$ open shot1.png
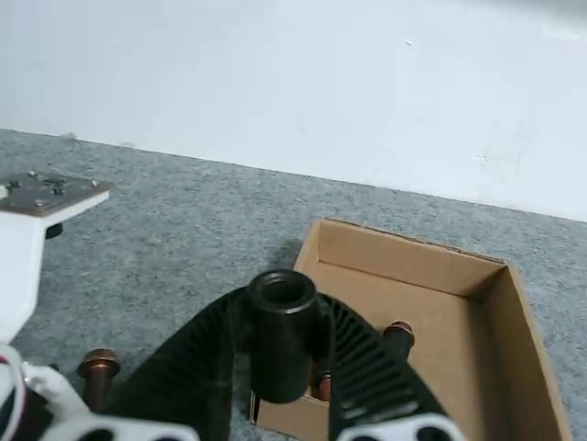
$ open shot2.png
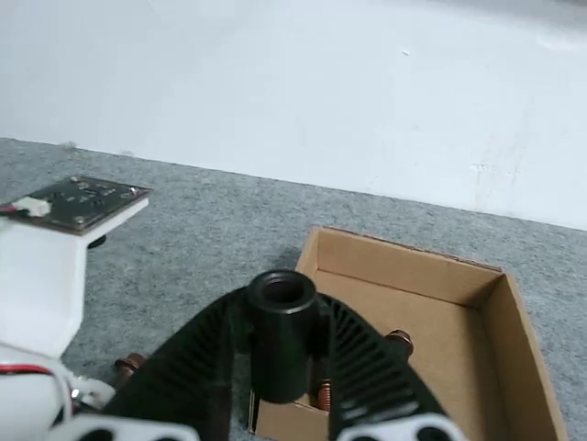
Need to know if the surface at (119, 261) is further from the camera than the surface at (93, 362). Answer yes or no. Yes.
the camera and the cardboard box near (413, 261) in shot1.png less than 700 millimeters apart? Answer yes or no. Yes.
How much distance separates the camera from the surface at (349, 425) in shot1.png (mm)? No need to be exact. The surface at (349, 425) in shot1.png appears at a camera distance of 76 millimeters.
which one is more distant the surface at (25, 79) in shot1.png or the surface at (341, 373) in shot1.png From the camera's viewpoint, the farther of the surface at (25, 79) in shot1.png and the surface at (341, 373) in shot1.png is the surface at (25, 79) in shot1.png.
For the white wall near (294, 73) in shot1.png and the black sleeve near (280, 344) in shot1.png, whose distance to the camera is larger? Ranking the white wall near (294, 73) in shot1.png and the black sleeve near (280, 344) in shot1.png by depth, the farther comes out as the white wall.
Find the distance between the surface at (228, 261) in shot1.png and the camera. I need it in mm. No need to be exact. Looking through the camera, the surface at (228, 261) in shot1.png is about 325 millimeters away.
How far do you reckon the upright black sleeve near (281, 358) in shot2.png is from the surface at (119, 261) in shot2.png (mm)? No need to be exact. In the real scene, the upright black sleeve near (281, 358) in shot2.png and the surface at (119, 261) in shot2.png are separated by 244 millimeters, point to point.
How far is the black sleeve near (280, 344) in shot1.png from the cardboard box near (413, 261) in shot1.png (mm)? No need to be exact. The vector from the black sleeve near (280, 344) in shot1.png to the cardboard box near (413, 261) in shot1.png has a length of 225 millimeters.
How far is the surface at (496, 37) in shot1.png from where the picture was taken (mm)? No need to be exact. The camera sees the surface at (496, 37) in shot1.png at a depth of 387 millimeters.
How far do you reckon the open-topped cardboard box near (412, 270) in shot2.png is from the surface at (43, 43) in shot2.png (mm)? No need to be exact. Between the open-topped cardboard box near (412, 270) in shot2.png and the surface at (43, 43) in shot2.png, the distance is 405 millimeters.
